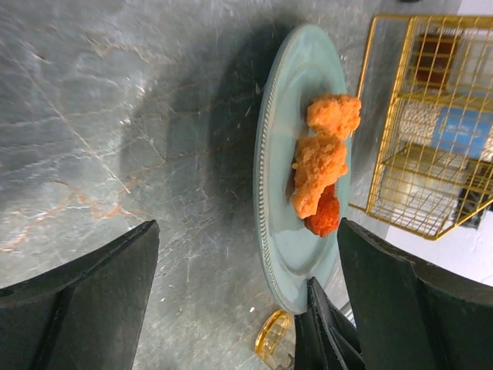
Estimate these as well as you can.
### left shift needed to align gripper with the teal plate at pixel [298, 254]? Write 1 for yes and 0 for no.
0

